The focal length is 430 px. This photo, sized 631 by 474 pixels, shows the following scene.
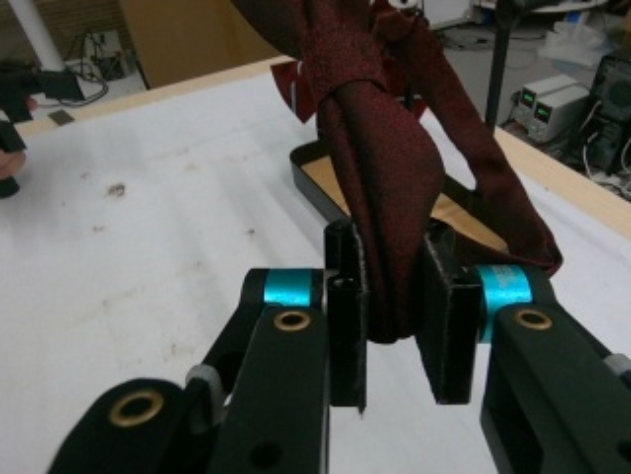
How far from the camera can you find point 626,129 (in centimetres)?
127.0

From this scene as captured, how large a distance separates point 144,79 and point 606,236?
1957 mm

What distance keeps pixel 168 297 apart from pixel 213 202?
0.109 metres

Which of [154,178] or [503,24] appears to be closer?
[503,24]

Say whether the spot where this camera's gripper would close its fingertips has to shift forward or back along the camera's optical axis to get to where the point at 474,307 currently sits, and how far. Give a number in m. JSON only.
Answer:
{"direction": "back", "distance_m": 0.034}

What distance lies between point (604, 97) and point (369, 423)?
1.481 meters

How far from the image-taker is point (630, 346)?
25.3cm

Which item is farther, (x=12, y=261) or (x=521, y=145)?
(x=521, y=145)

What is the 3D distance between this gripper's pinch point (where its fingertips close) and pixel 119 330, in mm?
248

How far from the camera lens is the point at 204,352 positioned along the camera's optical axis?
0.926 feet

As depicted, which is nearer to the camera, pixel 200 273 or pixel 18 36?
pixel 200 273

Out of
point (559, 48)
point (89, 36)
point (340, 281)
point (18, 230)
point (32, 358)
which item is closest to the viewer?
point (340, 281)

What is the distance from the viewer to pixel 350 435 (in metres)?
0.234

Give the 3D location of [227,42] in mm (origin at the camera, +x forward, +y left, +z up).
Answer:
(1854, 373, 833)

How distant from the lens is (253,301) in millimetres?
83

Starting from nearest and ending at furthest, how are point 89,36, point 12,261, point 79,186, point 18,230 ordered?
point 12,261, point 18,230, point 79,186, point 89,36

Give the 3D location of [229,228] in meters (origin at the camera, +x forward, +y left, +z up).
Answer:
(0.369, 0.072, 0.008)

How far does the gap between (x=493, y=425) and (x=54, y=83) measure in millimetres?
438

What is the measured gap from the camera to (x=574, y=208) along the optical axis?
34.8 centimetres

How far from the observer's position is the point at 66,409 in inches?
10.34

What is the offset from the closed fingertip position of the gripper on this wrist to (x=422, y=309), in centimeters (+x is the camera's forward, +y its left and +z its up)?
(-2.0, -0.8, -0.9)

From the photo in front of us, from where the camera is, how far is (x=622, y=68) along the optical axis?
121.1 cm

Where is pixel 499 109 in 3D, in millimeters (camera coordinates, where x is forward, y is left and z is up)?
(1794, -795, 548)

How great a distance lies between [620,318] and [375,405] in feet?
0.566

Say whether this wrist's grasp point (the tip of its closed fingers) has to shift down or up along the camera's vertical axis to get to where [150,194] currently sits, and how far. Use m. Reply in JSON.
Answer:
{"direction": "up", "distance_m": 0.046}

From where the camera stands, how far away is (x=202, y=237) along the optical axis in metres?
0.363

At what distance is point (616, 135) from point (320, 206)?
1.373m
